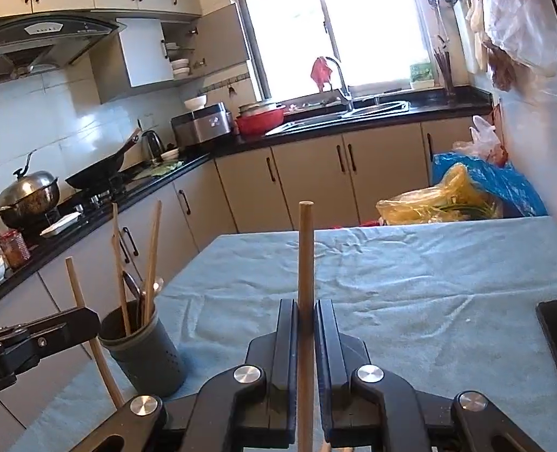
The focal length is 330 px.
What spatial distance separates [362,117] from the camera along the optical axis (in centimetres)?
143.9

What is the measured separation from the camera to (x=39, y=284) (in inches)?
33.74

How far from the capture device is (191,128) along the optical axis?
5.488 ft

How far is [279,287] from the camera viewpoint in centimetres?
51.1

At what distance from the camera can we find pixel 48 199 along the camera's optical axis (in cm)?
106.6

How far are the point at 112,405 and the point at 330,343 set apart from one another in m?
0.388

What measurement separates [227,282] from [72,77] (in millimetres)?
1669

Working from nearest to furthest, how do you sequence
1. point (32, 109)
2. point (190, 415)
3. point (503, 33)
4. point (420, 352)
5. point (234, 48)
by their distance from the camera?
point (190, 415)
point (420, 352)
point (503, 33)
point (32, 109)
point (234, 48)

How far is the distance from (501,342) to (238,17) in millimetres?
2235

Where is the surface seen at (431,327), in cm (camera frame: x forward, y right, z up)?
(34.5, 17.6, -11.9)

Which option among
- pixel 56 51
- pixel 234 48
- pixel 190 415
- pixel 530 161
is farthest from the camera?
pixel 234 48

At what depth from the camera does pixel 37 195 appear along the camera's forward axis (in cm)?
101.3

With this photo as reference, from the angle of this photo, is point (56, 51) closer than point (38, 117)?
Yes

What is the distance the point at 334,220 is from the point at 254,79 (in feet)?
3.655

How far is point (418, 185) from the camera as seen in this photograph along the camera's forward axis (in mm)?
1429

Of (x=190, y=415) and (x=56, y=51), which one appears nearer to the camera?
(x=190, y=415)

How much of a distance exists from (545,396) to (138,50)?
2.036 meters

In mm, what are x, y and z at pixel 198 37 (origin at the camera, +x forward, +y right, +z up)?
(2003, -575, 1306)

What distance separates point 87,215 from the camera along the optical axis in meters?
1.124

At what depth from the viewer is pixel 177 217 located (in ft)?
4.916

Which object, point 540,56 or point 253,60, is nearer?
point 540,56

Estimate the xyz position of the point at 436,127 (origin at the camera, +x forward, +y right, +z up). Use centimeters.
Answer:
(127.6, 68.0, 42.9)

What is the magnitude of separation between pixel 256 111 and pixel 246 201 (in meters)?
0.538
